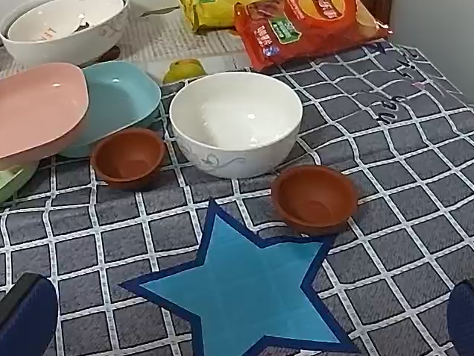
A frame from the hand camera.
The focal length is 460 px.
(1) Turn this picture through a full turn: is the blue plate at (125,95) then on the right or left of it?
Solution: Left.
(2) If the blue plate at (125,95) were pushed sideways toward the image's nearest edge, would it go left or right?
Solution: Left.
